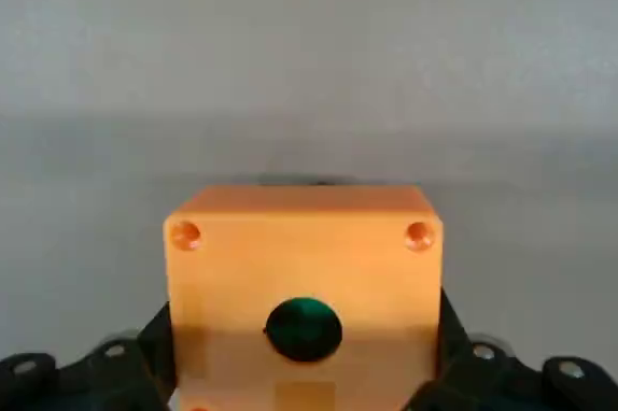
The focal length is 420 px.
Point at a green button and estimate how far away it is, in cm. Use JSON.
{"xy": [305, 328], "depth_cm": 12.2}
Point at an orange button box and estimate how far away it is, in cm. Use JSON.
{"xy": [303, 273], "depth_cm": 11.9}
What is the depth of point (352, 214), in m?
0.117
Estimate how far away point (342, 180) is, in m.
0.205
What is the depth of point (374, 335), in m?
0.122
